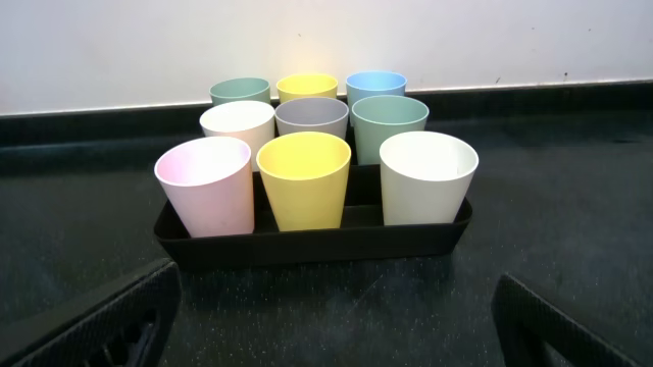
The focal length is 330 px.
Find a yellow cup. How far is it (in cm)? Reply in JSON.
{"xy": [302, 159], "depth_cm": 30.4}
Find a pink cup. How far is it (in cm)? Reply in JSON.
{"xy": [202, 169], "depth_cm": 30.0}
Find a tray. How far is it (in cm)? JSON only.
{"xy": [363, 240], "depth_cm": 27.2}
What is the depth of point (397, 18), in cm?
45.2
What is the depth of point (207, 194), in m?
0.25
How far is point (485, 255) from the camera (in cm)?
29.0
